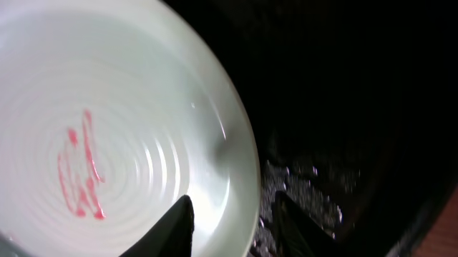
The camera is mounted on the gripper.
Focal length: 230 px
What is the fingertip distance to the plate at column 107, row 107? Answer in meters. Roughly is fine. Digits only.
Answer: 0.08
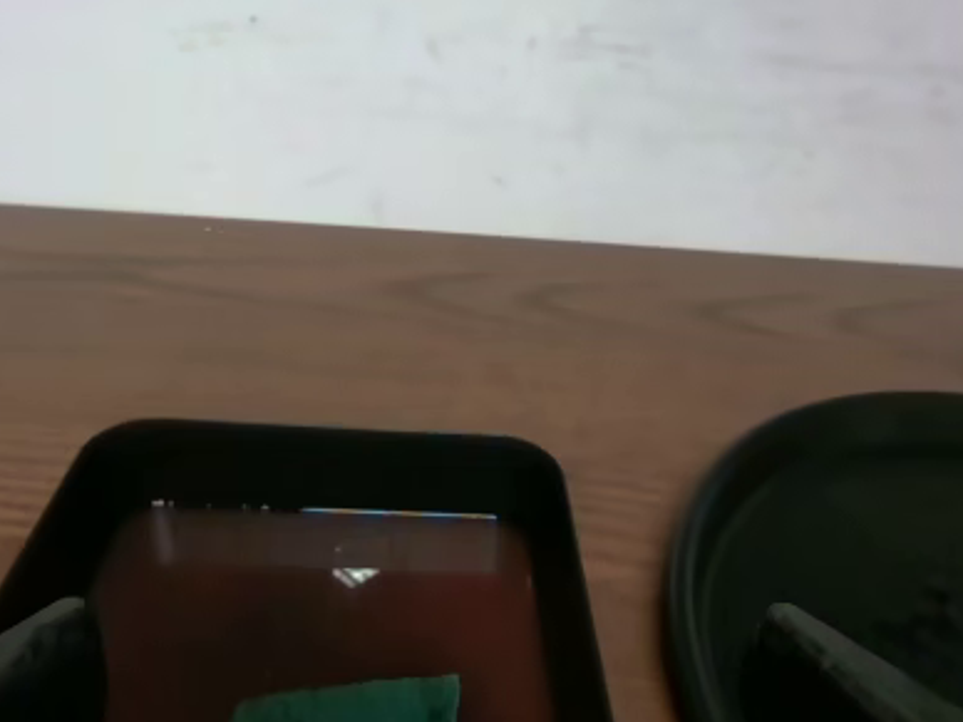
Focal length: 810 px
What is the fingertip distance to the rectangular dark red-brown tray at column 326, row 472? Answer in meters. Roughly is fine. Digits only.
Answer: 0.24
